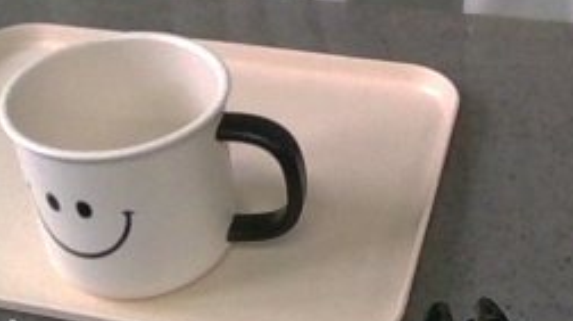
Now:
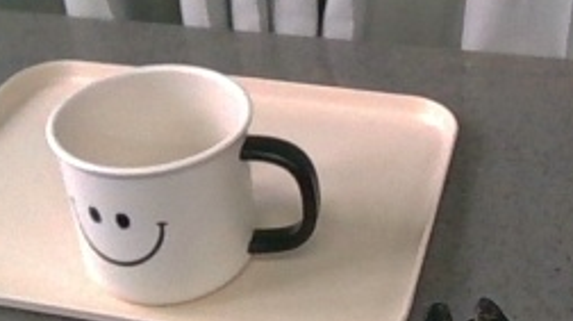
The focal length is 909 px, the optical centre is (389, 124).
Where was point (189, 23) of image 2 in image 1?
out of view
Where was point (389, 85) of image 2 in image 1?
[385, 52]
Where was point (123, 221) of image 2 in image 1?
[85, 210]
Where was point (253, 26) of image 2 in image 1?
out of view
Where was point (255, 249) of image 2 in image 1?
[235, 236]
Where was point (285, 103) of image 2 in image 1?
[270, 72]
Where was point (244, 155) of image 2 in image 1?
[221, 135]
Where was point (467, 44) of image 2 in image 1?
[469, 6]
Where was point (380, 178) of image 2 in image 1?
[374, 156]
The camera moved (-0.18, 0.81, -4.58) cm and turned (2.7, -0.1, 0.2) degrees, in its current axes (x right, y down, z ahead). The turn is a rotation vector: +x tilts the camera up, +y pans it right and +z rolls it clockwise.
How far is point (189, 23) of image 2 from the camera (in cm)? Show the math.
In image 1: out of view, so can't triangulate
Estimated depth ≈ 71.7 cm
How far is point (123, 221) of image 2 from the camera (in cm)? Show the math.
In image 1: (85, 210)
Lens distortion: small
Corrected for the turn = (85, 210) rotated by (-2.7, 0.1, -0.2) degrees = (85, 254)
Shift in x = 85 - 123 = -38 px
Pixels from centre = 85 - 389 = -304 px
Depth = (focal length * move right - pixels from centre * move ahead) / shift = (909 * (-0.18) - (-304) * (-4.58)) / (-38) = (-163.62 - 1392.32) / (-38) = -1555.94 / (-38) = 40.9 cm
